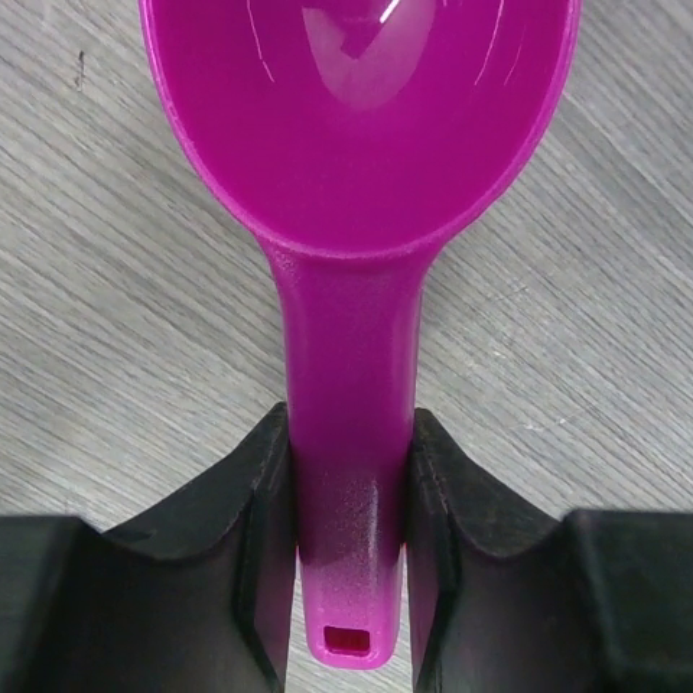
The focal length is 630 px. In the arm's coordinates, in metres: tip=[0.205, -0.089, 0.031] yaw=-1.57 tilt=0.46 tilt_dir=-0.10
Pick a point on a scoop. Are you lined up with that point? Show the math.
Scoop: pixel (360, 109)
Where the gripper would land: (347, 425)
Error right in the picture: about 0.001 m
Error up in the picture: about 0.072 m
Picture right, in the arm's axes = (cos(yaw), sin(yaw)) = (cos(-1.57), sin(-1.57)) = (0.001, -1.000)
Picture up, in the arm's axes = (-sin(yaw), cos(yaw)) = (1.000, 0.001)
Move = error right * picture right + error up * picture up = 0.001 * (0.001, -1.000) + 0.072 * (1.000, 0.001) = (0.072, -0.001) m
Target = tip + move = (0.205, -0.089) + (0.072, -0.001) = (0.277, -0.090) m
Length of the move = sqrt(0.072^2 + (-0.001)^2) = 0.072 m
Lined up (within 0.02 m)? 0.072 >= 0.02, so no
